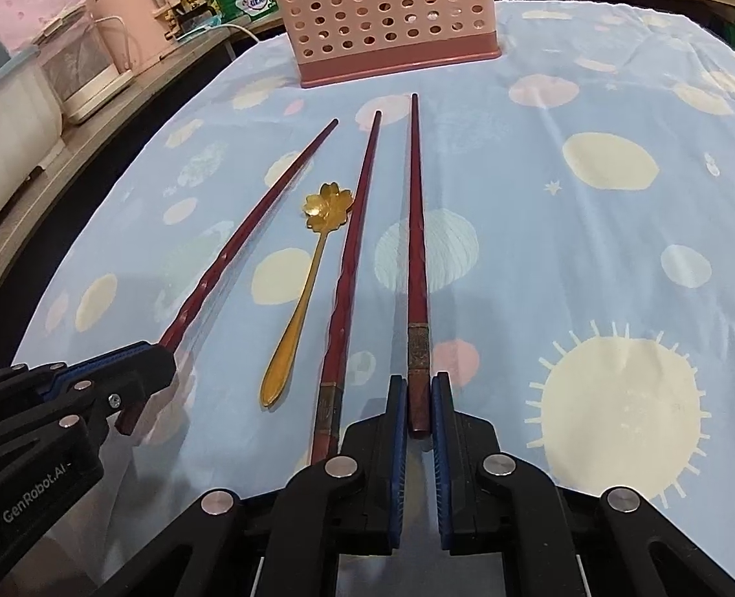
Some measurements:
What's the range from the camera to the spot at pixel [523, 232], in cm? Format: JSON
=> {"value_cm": 16.4}
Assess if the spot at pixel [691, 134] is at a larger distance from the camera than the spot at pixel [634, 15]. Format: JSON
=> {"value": false}
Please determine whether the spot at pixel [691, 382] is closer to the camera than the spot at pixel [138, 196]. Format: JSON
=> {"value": true}
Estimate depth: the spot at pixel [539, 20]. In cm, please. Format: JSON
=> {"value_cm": 33.3}
